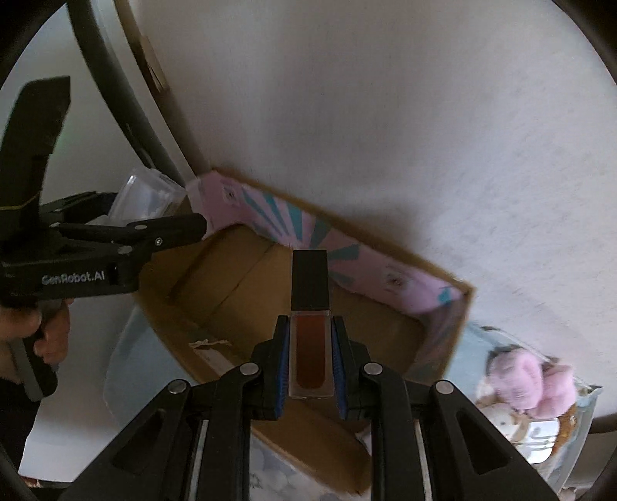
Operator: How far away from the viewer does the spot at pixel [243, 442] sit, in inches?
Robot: 1.9 in.
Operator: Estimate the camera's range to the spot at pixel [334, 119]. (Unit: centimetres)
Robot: Roughly 14.9 cm.
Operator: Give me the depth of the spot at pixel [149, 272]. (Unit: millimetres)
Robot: It's roughly 268 mm from the lens.
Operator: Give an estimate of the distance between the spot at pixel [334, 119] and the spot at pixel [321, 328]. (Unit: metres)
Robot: Roughly 0.139 m.
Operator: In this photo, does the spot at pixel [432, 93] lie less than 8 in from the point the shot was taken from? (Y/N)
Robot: Y
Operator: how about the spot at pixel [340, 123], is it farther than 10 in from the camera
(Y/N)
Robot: N
